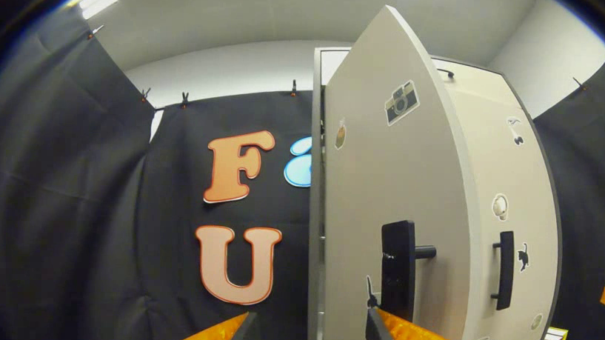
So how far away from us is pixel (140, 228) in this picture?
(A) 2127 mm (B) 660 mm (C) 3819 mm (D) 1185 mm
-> B
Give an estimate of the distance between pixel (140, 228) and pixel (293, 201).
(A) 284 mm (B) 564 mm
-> B
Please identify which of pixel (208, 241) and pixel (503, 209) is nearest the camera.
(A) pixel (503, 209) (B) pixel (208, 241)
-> A
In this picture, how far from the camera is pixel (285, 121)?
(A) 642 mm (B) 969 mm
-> B
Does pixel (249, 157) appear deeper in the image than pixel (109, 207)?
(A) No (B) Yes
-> B
